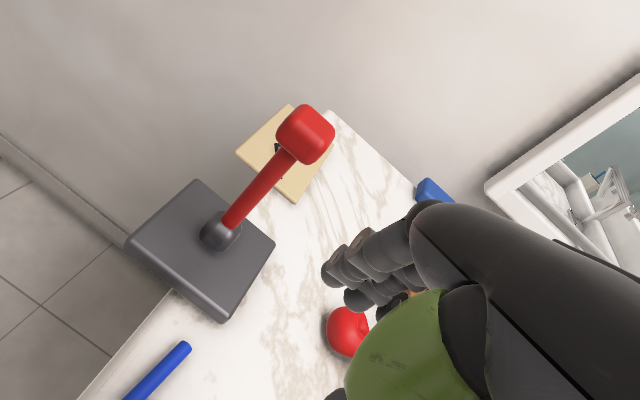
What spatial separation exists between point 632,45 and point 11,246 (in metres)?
1.455

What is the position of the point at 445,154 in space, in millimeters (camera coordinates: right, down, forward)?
(253, -92, 832)

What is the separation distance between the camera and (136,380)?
0.972 feet

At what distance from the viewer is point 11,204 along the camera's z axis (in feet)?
3.872

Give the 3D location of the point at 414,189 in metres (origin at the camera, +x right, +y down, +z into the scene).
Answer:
(0.173, -0.019, 0.756)

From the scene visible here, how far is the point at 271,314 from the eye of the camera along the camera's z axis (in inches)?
15.79

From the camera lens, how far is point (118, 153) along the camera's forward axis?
1.100 meters

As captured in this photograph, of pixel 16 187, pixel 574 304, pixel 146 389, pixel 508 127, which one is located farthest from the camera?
pixel 16 187

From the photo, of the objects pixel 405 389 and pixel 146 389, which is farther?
pixel 146 389

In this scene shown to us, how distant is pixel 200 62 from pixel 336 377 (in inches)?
28.63

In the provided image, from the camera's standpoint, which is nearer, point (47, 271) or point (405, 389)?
point (405, 389)

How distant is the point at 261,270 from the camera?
1.395 ft

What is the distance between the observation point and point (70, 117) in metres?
1.084

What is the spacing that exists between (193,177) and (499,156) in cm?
72.5

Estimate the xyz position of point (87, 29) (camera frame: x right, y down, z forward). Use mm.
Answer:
(-524, -384, 929)

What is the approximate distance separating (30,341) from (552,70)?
50.77 inches

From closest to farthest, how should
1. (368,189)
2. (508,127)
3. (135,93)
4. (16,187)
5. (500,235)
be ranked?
(500,235), (368,189), (508,127), (135,93), (16,187)

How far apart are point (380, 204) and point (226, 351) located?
36.7 cm

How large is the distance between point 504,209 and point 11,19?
1187 mm

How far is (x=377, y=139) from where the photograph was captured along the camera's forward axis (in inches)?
33.81

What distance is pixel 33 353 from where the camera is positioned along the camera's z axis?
101.2 cm

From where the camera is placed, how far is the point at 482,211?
4.49 inches

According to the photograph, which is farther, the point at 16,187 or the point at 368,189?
the point at 16,187
